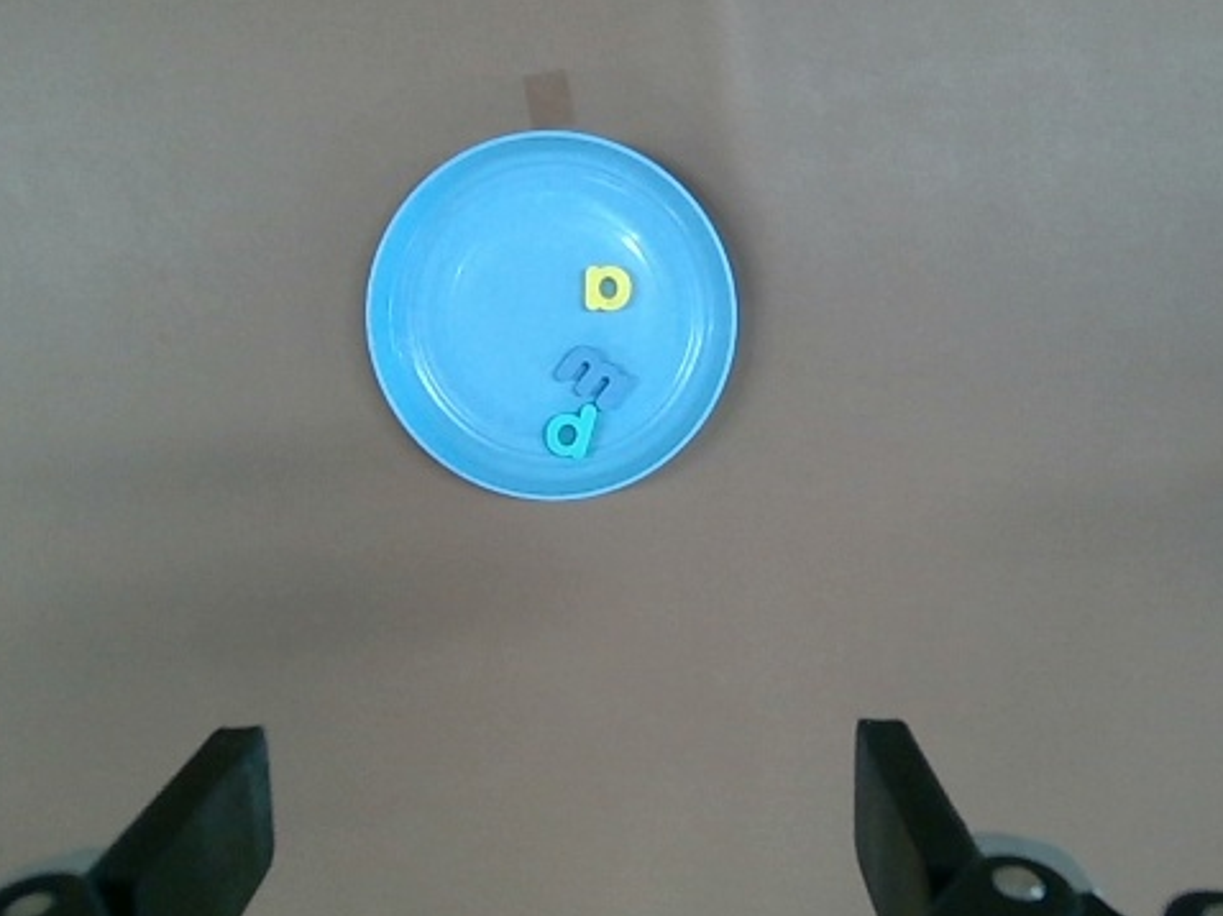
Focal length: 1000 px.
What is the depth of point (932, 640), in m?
0.579
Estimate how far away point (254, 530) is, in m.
0.564
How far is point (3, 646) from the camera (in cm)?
57.0
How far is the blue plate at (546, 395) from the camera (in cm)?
53.3
